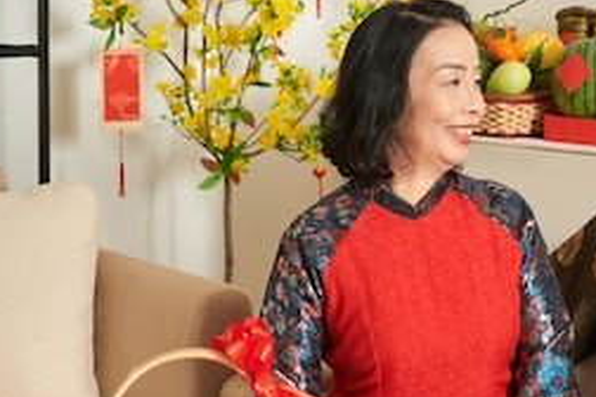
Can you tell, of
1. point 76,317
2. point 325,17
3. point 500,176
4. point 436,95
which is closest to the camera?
point 436,95

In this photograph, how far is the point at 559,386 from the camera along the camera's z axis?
91.0 inches

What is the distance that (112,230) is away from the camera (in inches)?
168

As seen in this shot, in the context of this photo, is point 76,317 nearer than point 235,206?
Yes

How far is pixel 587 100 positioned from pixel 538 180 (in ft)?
0.66

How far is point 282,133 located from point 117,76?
0.42 metres

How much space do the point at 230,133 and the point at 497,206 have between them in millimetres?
1506

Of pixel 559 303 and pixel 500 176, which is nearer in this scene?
pixel 559 303

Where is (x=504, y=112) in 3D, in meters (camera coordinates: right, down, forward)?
(0.46, -0.19, 3.57)

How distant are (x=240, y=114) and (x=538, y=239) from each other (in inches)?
58.5

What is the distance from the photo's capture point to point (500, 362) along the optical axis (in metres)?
2.31

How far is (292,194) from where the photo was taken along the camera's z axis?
4.55 metres

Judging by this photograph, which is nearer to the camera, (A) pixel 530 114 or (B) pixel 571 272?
(B) pixel 571 272

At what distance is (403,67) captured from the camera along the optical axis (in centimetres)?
229

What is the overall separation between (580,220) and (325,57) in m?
1.44

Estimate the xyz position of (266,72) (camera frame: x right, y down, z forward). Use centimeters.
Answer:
(-9, -36, 460)

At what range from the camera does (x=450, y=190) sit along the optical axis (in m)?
2.35

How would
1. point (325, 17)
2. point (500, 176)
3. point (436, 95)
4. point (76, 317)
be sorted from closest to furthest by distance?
point (436, 95)
point (76, 317)
point (500, 176)
point (325, 17)

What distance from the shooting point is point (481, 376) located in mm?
2293

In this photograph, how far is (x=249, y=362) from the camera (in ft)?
5.97

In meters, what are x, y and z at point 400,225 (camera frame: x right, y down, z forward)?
(0.15, 0.04, 2.31)

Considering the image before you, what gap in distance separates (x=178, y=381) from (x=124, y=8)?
3.62 feet

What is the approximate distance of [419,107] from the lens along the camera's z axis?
228 cm
